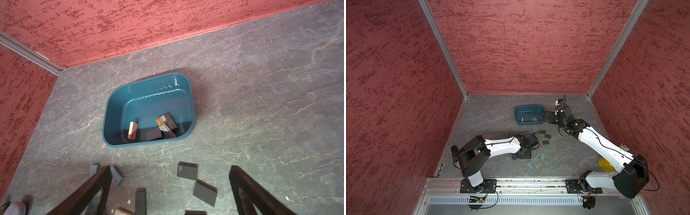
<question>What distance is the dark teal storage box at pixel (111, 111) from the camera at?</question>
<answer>35.1 centimetres</answer>
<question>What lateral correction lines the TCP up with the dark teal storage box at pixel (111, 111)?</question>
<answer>left by 17.2 centimetres</answer>
